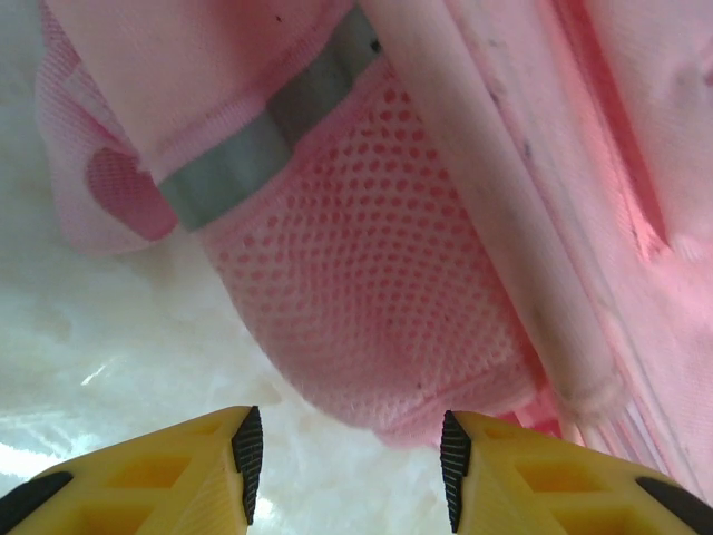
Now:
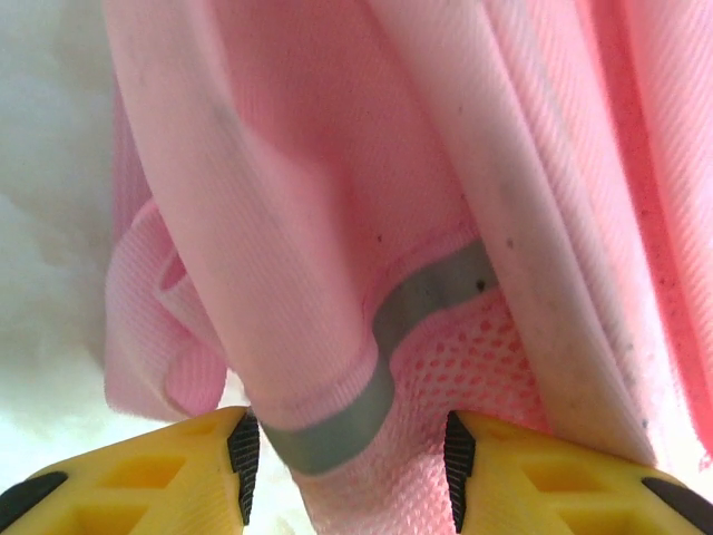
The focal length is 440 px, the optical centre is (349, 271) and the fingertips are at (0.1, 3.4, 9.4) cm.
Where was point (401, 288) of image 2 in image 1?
[308, 73]
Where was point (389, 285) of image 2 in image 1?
[293, 70]
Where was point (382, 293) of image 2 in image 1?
[285, 77]
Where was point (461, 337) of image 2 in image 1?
[370, 116]
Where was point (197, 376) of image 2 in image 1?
[132, 187]
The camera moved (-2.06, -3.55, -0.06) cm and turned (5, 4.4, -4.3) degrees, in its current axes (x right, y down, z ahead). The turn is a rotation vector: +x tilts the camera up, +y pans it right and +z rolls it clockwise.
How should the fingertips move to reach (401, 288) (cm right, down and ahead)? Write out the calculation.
In image 1: (308, 73)
Lens distortion: small
Without the rotation = (308, 73) rotated by (-5, -4.4, 4.3) degrees = (289, 112)
Shift in y = 112 − 288 = -176 px
Pixels from centre = 112 − 271 = -159 px
Depth = (focal length × move down − pixels from centre × move ahead) / shift = (440 × (-3.55) − (-159) × (-0.06)) / (-176) = (-1562 − 9.54) / (-176) = -1571.54 / (-176) = 8.9 cm
Right of the camera = (x − centre x) × depth / focal length = (401 − 349) × 8.9 / 440 = 1.1 cm
Down from the camera = (y − centre y) × depth / focal length = (288 − 271) × 8.9 / 440 = 0.3 cm
Offset = (right, down, depth) − fingertips = (1.1, 0.3, 8.9) − (0.1, 3.4, 9.4) = (1.0, -3.1, -0.5) cm
Between the fingers? no
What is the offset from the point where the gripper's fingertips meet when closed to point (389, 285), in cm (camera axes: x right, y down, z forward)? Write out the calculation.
In image 1: (293, 70)
Lens distortion: small
Without the rotation = (293, 70) rotated by (-5, -4.4, 4.3) degrees = (274, 108)
Shift in y = 108 − 285 = -177 px
Pixels from centre = 108 − 271 = -163 px
Depth = (focal length × move down − pixels from centre × move ahead) / shift = (440 × (-3.55) − (-163) × (-0.06)) / (-177) = (-1562 − 9.78) / (-177) = -1571.78 / (-177) = 8.9 cm
Right of the camera = (x − centre x) × depth / focal length = (389 − 349) × 8.9 / 440 = 0.8 cm
Down from the camera = (y − centre y) × depth / focal length = (285 − 271) × 8.9 / 440 = 0.3 cm
Offset = (right, down, depth) − fingertips = (0.8, 0.3, 8.9) − (0.1, 3.4, 9.4) = (0.7, -3.1, -0.5) cm
Between the fingers? no
